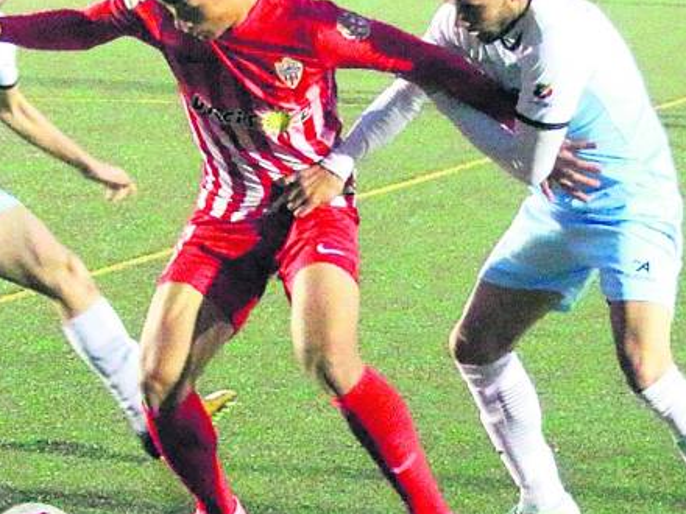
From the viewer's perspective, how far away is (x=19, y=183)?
25369mm

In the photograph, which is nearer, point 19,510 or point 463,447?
point 19,510

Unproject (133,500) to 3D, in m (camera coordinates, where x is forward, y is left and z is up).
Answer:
(13.79, 0.74, -0.86)

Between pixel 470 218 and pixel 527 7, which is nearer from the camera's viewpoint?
pixel 527 7

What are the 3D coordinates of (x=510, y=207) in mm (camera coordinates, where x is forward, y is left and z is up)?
(23729, -1011, 296)

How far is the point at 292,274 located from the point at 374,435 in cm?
65

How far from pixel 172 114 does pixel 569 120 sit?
19.8m

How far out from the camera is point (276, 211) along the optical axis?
12.4m

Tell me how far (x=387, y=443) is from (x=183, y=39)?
4.72ft

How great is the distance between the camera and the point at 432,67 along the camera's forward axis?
38.2ft

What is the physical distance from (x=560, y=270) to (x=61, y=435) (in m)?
3.51

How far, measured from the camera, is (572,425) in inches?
609

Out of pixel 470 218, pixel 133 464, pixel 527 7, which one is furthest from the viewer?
pixel 470 218

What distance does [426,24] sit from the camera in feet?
141

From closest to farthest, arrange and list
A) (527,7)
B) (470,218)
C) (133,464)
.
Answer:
(527,7)
(133,464)
(470,218)

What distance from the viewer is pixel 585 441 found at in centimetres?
1508

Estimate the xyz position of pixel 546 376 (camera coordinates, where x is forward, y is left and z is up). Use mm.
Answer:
(16865, -872, -511)

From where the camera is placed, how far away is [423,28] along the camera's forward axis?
1694 inches

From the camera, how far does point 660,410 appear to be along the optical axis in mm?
12030

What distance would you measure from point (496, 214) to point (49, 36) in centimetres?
1099

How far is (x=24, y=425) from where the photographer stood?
15516mm

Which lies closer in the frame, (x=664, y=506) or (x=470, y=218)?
(x=664, y=506)

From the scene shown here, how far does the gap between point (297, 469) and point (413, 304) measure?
499 centimetres
